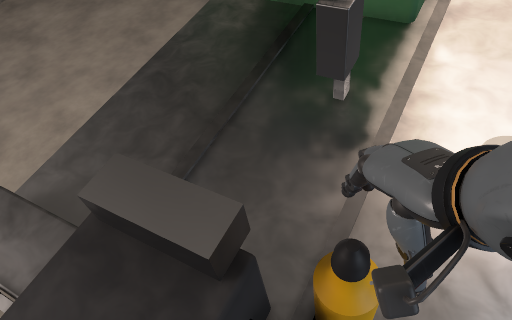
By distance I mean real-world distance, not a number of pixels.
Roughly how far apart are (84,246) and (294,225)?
0.945ft

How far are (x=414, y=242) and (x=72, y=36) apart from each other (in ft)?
9.63

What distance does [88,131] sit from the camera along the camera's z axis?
0.76 metres

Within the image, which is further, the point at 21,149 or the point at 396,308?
the point at 21,149

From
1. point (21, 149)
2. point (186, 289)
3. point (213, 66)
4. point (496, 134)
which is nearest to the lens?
point (186, 289)

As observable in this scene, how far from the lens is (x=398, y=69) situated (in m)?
0.75

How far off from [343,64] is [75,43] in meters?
2.54

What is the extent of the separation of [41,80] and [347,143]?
7.779 ft

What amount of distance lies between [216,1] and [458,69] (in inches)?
23.43

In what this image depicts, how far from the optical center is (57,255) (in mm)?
410

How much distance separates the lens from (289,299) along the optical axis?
0.51 m

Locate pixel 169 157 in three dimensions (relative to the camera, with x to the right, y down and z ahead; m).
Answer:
(-0.152, -0.004, 0.689)

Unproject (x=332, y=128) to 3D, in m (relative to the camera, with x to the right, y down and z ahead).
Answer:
(0.133, -0.055, 0.682)

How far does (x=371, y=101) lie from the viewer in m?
0.71

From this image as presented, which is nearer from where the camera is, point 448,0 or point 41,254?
point 41,254

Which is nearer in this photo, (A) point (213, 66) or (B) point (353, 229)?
(B) point (353, 229)

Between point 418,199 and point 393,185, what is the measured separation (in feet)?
0.09

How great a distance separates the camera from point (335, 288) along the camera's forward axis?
0.38m

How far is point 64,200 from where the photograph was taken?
0.66m

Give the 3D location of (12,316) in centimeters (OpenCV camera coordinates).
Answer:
(-23.3, 15.0, 37.5)

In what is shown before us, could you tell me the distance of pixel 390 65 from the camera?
2.506 feet

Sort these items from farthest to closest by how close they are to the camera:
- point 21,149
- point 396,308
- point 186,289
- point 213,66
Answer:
point 21,149, point 213,66, point 186,289, point 396,308

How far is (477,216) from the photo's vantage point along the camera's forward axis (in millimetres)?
195
